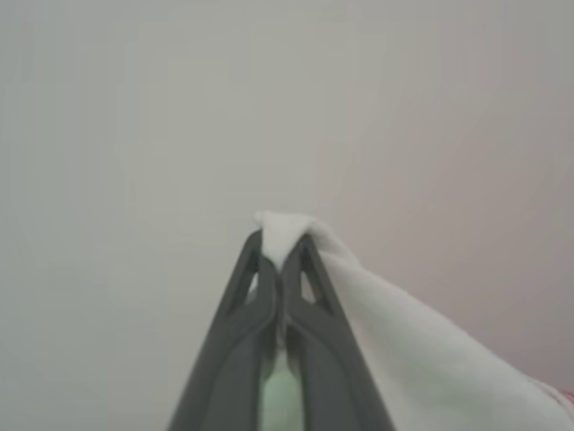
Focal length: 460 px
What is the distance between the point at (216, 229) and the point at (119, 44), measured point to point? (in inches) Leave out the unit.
4.6
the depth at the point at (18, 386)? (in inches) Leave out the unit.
8.9
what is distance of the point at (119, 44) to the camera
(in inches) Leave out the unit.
9.6
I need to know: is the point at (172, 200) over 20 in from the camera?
no
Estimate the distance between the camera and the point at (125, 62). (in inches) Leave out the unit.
9.7
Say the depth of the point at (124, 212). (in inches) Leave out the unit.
9.9
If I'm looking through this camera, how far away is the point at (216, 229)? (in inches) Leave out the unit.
10.3
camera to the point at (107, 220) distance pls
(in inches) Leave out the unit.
9.8
